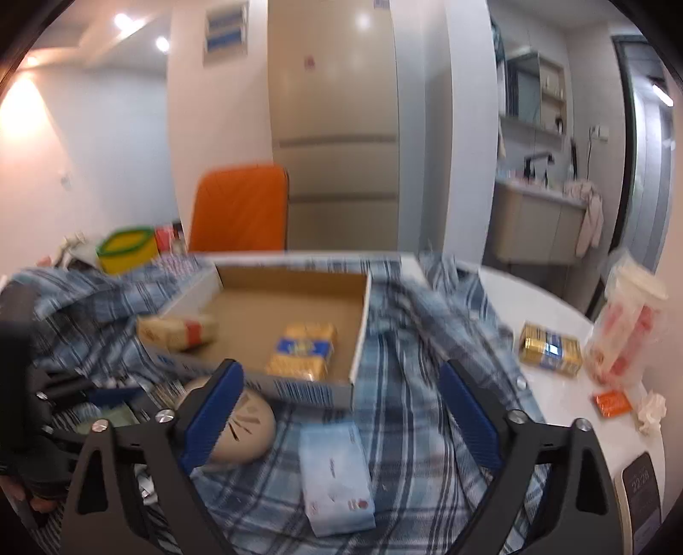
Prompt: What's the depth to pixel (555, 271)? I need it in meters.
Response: Roughly 1.577 meters

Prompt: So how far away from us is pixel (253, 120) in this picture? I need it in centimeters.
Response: Roughly 127.9 centimeters

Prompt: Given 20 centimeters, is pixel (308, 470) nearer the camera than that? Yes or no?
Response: Yes

